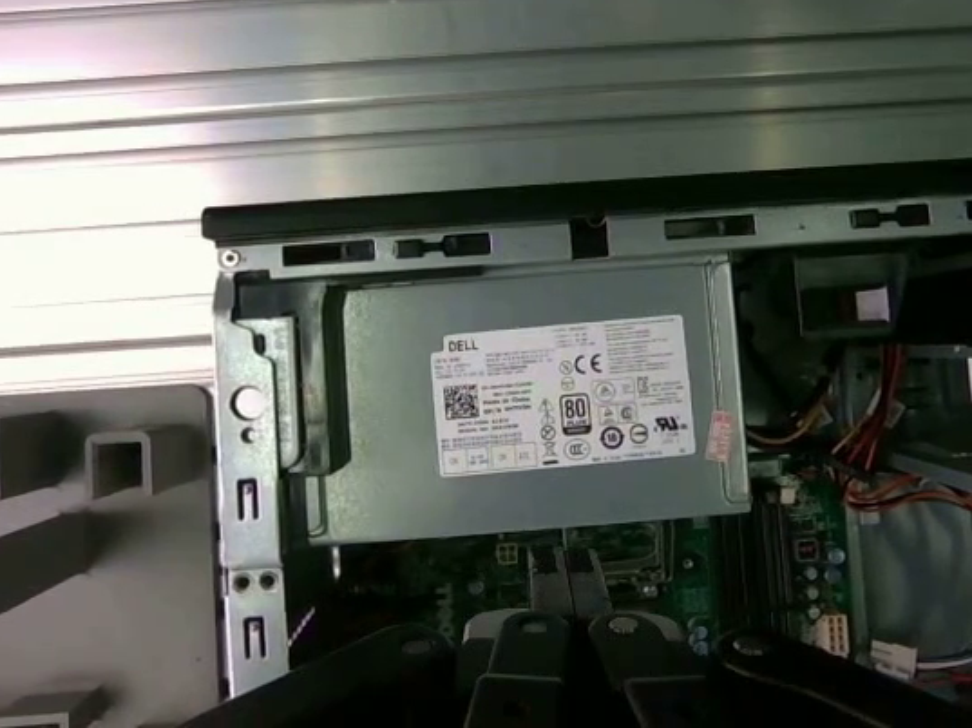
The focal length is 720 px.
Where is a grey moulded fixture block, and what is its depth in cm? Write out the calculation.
Pixel: (152, 460)
Edge pixels: (86, 466), (196, 458)
Size in pixels = sqrt((196 - 86)^2 + (466 - 458)^2) = 110 px
True size ≈ 5.0 cm
Depth = focal length * true size / size in pixels = 720 * 5.0 / 110 = 32.7 cm
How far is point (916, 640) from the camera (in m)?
0.365
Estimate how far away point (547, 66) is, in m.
0.385
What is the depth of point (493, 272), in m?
0.215
